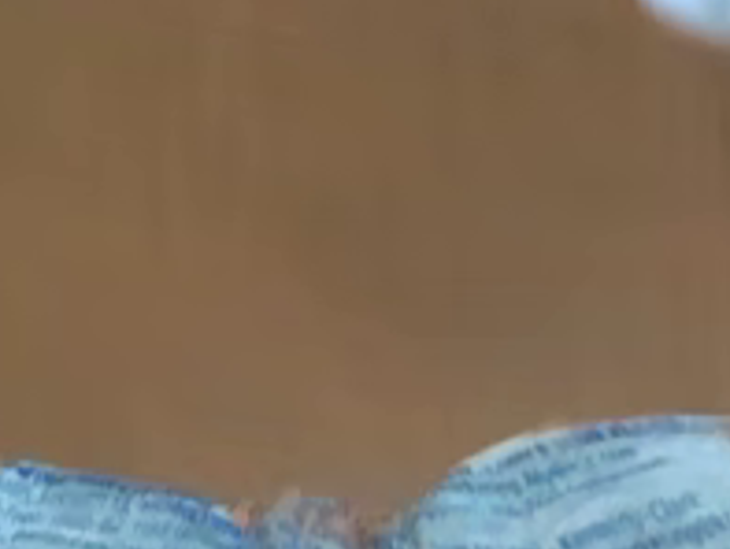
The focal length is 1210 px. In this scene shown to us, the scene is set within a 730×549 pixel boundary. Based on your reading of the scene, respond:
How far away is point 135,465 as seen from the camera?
278 mm

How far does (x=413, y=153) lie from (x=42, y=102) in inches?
4.20

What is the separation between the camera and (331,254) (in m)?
0.27

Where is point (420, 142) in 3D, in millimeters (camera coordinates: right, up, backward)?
(12, 29, -260)

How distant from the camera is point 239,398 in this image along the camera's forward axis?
0.883 feet

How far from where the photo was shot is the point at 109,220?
0.29 metres

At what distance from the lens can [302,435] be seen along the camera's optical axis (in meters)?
0.26

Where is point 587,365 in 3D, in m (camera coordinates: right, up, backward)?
(0.043, -0.017, -0.238)

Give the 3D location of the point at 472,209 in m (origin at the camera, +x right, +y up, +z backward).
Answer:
(0.022, 0.014, -0.253)

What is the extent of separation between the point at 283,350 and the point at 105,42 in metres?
0.10

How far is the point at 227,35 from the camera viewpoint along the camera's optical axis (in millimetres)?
286

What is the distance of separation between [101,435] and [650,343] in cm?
12.9

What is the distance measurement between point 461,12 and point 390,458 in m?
0.10

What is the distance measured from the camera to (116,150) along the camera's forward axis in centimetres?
29.4

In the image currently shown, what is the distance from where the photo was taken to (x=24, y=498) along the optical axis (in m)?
0.08

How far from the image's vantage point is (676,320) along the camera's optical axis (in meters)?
0.23
